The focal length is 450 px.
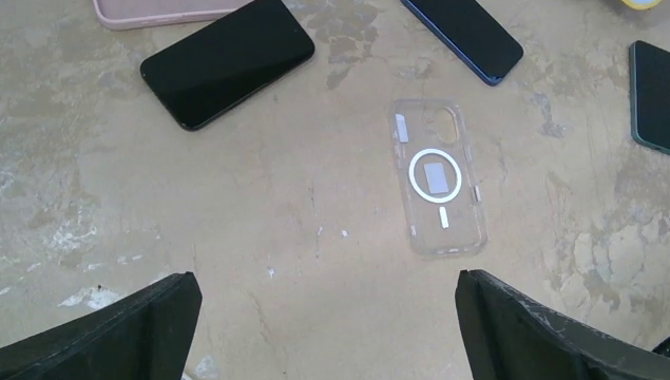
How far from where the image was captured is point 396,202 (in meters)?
0.413

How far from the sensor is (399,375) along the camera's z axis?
364mm

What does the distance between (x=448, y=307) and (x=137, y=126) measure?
0.304 meters

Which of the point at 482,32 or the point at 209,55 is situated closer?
the point at 209,55

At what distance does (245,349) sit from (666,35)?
66.4 centimetres

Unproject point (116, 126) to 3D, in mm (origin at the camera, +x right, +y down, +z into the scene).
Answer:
(-175, -51, 371)

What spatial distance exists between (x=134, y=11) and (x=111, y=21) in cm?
2.4

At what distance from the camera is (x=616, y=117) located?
522 millimetres

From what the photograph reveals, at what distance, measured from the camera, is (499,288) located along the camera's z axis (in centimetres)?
11.8

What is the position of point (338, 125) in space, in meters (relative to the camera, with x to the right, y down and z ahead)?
(0.004, -0.060, 0.423)

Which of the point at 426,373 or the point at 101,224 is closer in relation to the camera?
the point at 101,224

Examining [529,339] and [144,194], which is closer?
[529,339]

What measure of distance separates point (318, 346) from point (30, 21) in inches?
13.86

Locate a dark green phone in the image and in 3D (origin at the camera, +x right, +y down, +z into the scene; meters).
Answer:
[657, 95], at (0.400, -0.117, 0.543)

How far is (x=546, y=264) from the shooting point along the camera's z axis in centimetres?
43.3

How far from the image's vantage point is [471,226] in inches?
16.70

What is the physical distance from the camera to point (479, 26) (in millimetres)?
499

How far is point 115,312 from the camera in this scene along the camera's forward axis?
4.06 inches
